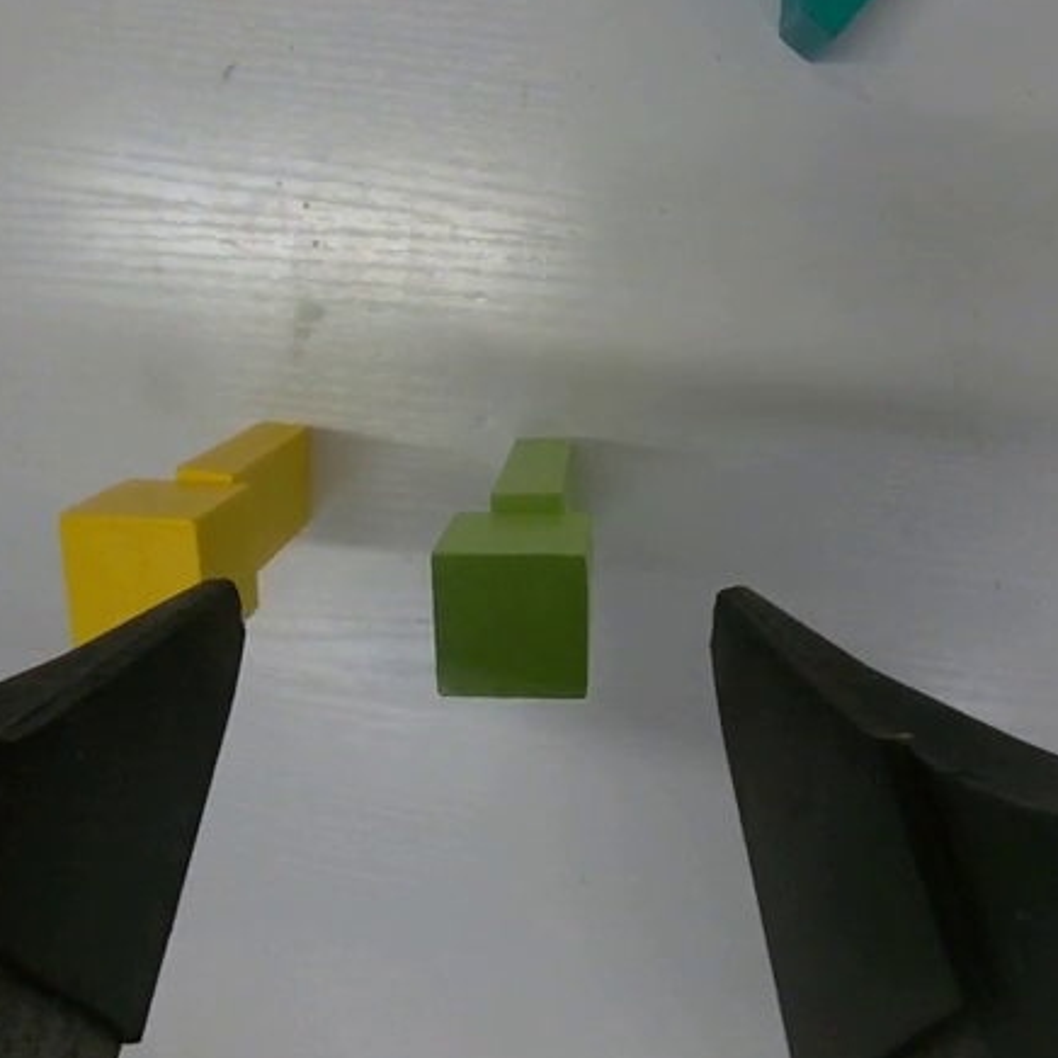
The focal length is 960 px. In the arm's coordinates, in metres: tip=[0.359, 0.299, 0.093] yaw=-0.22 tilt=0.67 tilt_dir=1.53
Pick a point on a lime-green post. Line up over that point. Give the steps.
Lime-green post: at (513, 610)
Spot straight below the gripper: (474, 603)
Error right in the image ≈ 0.007 m
Error up in the image ≈ -0.002 m
Image right, in the arm's axes = (cos(yaw), sin(yaw)) = (cos(-0.22), sin(-0.22)) = (0.976, -0.218)
Image up, in the arm's axes = (-sin(yaw), cos(yaw)) = (0.218, 0.976)
Move = error right * image right + error up * image up = 0.007 * (0.976, -0.218) + (-0.002) * (0.218, 0.976) = (0.006, -0.003) m
New position = tip + move = (0.359, 0.299) + (0.006, -0.003) = (0.365, 0.296) m
Distance to move = sqrt(0.006^2 + (-0.003)^2) = 0.007 m
Already lined up (within 0.02 m)? 0.007 < 0.02, so yes
